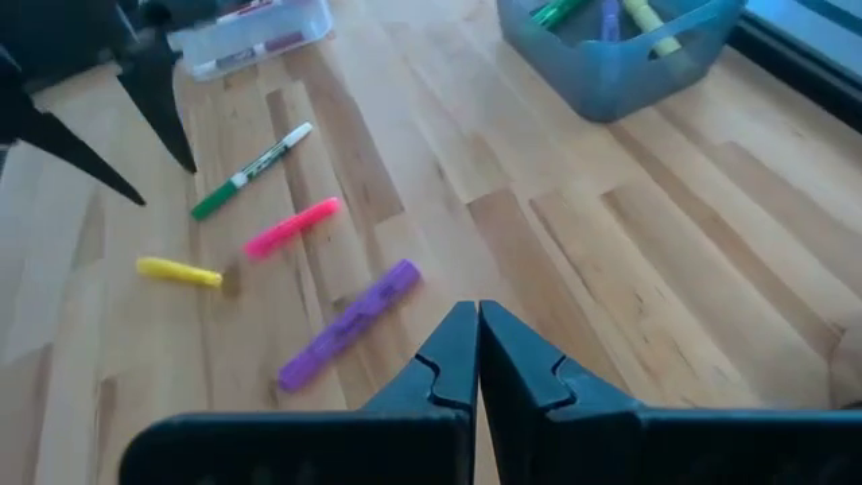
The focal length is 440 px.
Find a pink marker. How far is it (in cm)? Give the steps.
Position in the image: (286, 229)
Endpoints: (248, 254), (337, 198)
Size in the image = √((337 - 248)² + (254 - 198)²) = 105 px
Real size ≈ 8.6 cm
Depth = focal length · real size / size in the image = 440 · 8.6 / 105 = 36.0 cm
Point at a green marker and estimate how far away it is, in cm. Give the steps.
Position in the image: (256, 167)
Endpoints: (194, 217), (310, 124)
Size in the image = √((310 - 194)² + (217 - 124)²) = 149 px
Real size ≈ 13.9 cm
Depth = focal length · real size / size in the image = 440 · 13.9 / 149 = 41.0 cm
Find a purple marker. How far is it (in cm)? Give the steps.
Position in the image: (391, 288)
Endpoints: (282, 387), (414, 266)
Size in the image = √((414 - 282)² + (387 - 266)²) = 179 px
Real size ≈ 12.3 cm
Depth = focal length · real size / size in the image = 440 · 12.3 / 179 = 30.2 cm
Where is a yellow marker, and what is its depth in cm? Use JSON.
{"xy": [154, 267], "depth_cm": 36.9}
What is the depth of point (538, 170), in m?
0.35
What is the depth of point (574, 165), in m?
0.35
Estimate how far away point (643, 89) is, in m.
0.34
